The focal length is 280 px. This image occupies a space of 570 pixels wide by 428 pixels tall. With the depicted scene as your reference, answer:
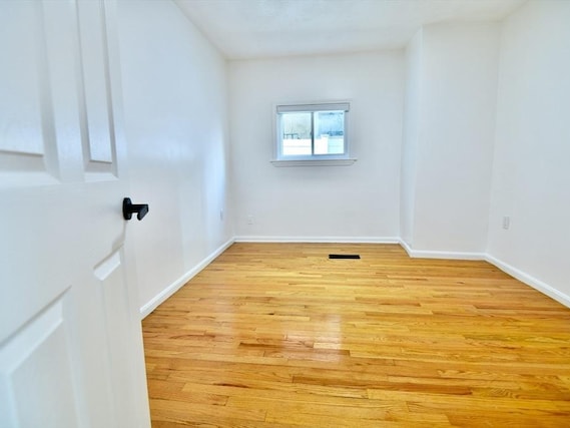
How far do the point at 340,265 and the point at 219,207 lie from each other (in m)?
1.59

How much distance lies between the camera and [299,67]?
3613mm

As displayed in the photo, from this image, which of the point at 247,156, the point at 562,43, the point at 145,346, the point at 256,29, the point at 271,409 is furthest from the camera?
the point at 247,156

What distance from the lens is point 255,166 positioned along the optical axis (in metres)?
3.86

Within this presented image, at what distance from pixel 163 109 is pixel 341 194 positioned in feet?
7.85

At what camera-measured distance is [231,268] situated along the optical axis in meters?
2.95

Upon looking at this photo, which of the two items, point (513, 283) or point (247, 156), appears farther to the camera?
point (247, 156)

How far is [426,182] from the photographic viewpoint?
3.05m

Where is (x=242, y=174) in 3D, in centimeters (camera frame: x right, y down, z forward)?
(-58, -54, 390)

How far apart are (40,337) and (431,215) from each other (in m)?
3.32

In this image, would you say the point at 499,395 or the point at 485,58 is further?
the point at 485,58

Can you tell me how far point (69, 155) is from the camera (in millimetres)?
545

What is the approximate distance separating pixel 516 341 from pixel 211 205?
2.81 m

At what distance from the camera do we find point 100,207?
645 millimetres

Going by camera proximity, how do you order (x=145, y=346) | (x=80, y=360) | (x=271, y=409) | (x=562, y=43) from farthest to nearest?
1. (x=562, y=43)
2. (x=145, y=346)
3. (x=271, y=409)
4. (x=80, y=360)

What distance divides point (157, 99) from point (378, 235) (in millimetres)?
2998

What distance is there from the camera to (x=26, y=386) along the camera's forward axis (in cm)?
42

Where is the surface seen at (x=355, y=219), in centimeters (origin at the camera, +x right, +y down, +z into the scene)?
(95, 7, 379)

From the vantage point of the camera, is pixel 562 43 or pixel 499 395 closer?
pixel 499 395

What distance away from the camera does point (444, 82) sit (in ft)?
9.45

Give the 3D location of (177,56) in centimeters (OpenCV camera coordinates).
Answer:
(-91, -134, 240)

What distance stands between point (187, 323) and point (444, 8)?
11.2ft

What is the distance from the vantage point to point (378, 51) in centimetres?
345
